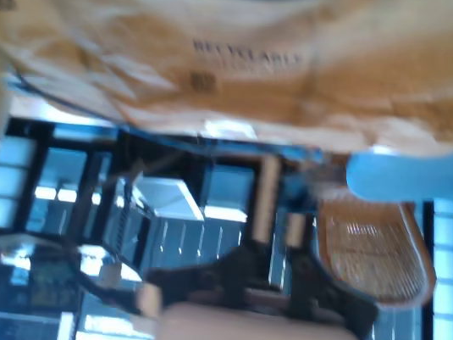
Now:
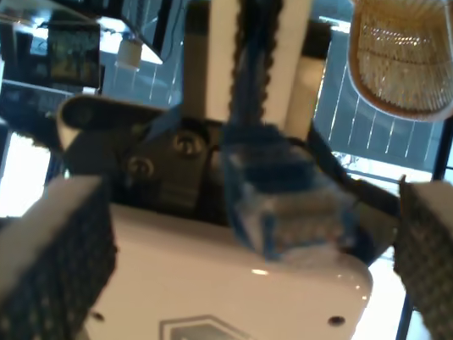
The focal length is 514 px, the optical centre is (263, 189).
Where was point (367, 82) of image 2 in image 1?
[341, 276]
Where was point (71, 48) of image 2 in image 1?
[51, 277]
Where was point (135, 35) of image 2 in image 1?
[114, 258]
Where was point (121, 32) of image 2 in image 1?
[101, 258]
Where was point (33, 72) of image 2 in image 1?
[12, 302]
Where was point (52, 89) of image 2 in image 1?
[32, 316]
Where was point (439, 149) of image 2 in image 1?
[422, 332]
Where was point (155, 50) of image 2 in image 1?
[134, 267]
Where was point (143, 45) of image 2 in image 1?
[122, 265]
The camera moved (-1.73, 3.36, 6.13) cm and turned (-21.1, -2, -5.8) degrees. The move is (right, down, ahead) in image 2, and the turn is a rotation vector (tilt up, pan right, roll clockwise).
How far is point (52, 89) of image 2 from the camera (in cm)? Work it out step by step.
In image 1: (32, 316)
Lens distortion: small
With the camera's turn undone = (32, 316) rotated by (21.1, 2, 5.8) degrees = (55, 101)
Parallax in y = 101 - 89 = 12 px
Pixels from centre = 101 - 189 = -88 px
Depth = (focal length × move down - pixels from centre × move ahead) / parallax = (514 × 3.36 - (-88) × 6.13) / 12 = (1727.04 - (-539.44)) / 12 = 2266.48 / 12 = 188.9 cm
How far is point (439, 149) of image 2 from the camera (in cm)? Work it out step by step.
In image 1: (422, 332)
Lens distortion: small
With the camera's turn undone = (422, 332) rotated by (21.1, 2, 5.8) degrees = (430, 156)
Parallax in x = 430 - 439 = -9 px, too small to triangulate
Depth ≈ 224.5 cm
